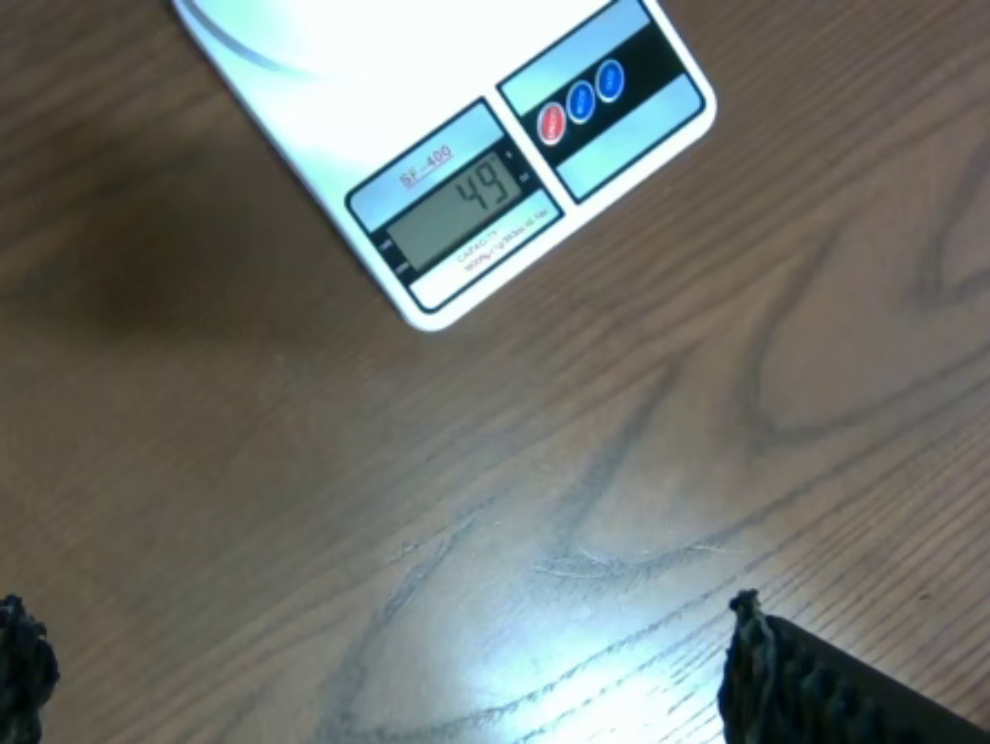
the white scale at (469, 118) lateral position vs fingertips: Right: 29 millimeters
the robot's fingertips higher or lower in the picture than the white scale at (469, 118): Lower
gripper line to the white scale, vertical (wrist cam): Up: 48 millimeters
